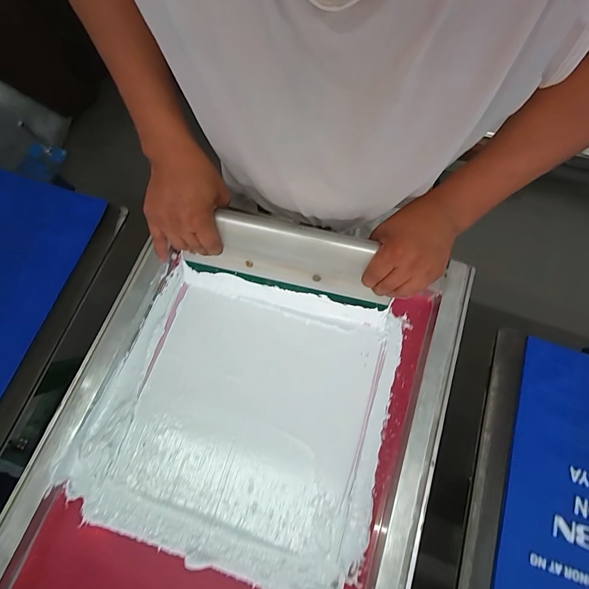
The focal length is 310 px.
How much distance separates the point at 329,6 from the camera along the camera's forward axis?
0.503ft

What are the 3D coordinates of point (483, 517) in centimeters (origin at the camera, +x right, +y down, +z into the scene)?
(23.9, 28.2, 39.3)

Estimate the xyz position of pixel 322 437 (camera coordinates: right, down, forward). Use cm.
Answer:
(3.8, 19.2, 41.9)

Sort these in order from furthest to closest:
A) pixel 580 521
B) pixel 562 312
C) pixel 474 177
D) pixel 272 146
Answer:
pixel 562 312 > pixel 580 521 > pixel 474 177 > pixel 272 146

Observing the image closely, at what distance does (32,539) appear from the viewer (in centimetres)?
36.9

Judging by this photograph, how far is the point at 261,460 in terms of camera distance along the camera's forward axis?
0.407 metres

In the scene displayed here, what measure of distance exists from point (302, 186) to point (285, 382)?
0.885 feet

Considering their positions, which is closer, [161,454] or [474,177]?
[474,177]

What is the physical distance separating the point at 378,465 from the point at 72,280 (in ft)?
1.692

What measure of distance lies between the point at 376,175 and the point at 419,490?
1.208ft

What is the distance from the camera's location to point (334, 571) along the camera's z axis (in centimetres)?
37.0

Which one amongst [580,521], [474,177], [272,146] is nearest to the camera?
[272,146]

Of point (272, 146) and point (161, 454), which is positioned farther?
point (161, 454)

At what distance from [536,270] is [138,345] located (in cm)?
205.0

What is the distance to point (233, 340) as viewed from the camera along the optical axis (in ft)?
1.524

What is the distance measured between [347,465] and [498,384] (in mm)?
242

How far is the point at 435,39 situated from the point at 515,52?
41 millimetres

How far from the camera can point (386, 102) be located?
20.1 cm

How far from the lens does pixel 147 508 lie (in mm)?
387

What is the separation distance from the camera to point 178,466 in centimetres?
40.2

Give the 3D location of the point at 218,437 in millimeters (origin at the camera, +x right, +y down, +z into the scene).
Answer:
(-101, 191, 415)

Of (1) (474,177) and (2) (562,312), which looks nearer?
(1) (474,177)

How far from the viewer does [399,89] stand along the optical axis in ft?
0.627
